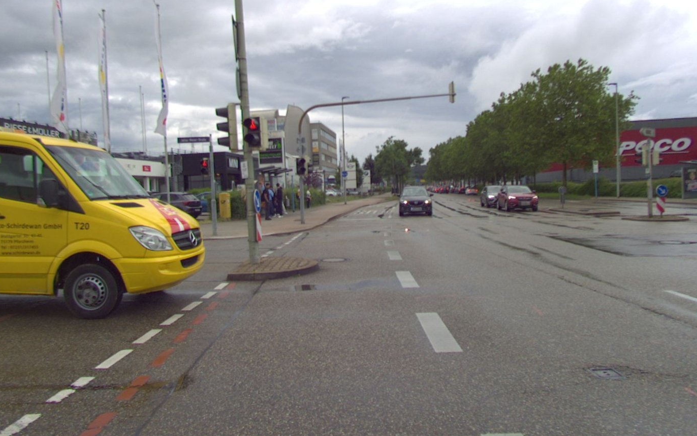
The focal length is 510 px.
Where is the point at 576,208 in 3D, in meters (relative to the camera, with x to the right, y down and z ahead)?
(12.51, -0.51, 28.07)

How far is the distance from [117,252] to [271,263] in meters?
3.35

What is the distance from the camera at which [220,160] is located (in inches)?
2397

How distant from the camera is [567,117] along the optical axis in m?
50.3

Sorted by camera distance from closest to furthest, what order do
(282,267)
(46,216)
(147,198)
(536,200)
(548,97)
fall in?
(46,216), (147,198), (282,267), (536,200), (548,97)

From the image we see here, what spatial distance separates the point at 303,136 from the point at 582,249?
1464 cm

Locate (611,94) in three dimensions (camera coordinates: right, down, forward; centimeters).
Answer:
(2798, -1276, 5401)

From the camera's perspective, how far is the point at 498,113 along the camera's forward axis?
70849 mm

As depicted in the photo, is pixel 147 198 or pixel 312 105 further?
pixel 312 105

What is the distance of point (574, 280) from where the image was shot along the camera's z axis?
7.50 meters

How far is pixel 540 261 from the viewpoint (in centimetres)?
922

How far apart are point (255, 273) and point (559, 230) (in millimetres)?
10554

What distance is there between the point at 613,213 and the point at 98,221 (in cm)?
2531

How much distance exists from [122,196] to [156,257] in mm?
1136

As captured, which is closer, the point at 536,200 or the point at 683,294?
the point at 683,294

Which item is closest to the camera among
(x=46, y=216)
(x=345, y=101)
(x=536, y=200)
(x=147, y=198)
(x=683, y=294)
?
(x=46, y=216)

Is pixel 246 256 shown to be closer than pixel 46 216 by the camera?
No

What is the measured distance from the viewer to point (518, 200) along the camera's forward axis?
30.1 meters

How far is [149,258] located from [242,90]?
413 cm

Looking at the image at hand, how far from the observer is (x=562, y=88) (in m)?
50.9

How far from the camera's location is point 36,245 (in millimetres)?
6013

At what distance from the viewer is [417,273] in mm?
8316

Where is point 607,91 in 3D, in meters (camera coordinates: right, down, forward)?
(28.99, -13.76, 56.82)
